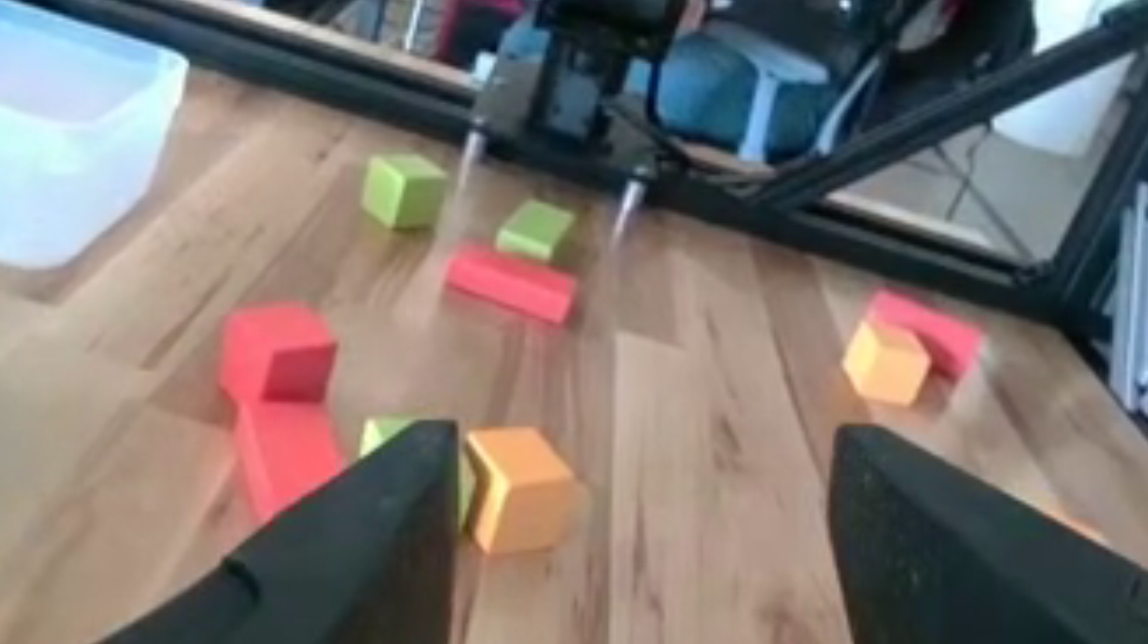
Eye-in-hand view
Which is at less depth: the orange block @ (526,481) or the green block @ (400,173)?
orange block
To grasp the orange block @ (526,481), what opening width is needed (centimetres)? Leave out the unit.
3.3
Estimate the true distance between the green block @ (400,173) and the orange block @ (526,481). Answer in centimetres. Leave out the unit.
25.4
